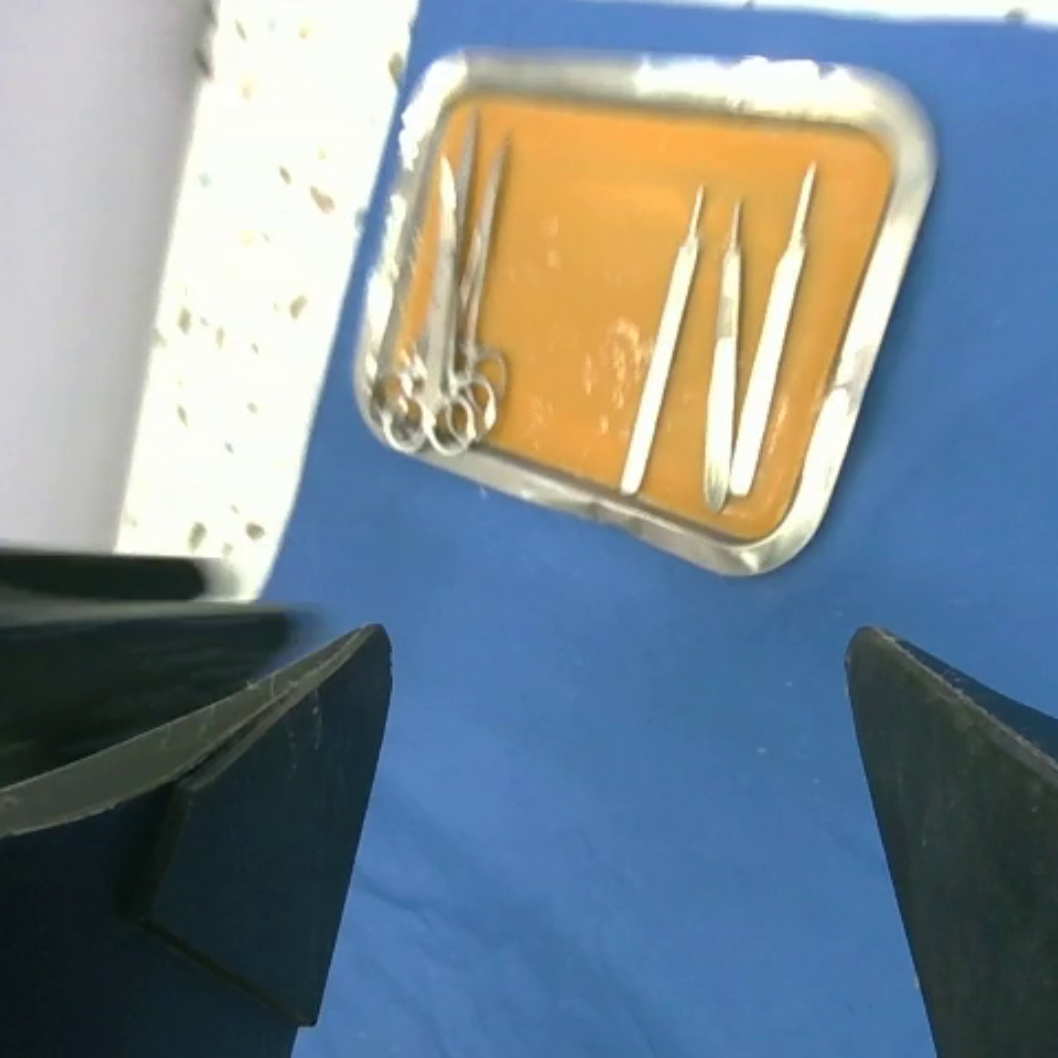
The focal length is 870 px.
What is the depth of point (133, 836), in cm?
7.2
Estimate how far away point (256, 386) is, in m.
0.49
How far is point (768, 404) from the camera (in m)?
0.33
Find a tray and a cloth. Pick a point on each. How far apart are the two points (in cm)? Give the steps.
Tray: pixel (616, 137), depth ≈ 36.3 cm
Cloth: pixel (620, 858), depth ≈ 36.5 cm
Gap in the image plane ≈ 30.3 cm
Depth gap = 36.5 - 36.3 = 0.2 cm
Distance = √(gap in the image plane² + depth gap²) = √(30.3² + 0.2²) = 30.3 cm
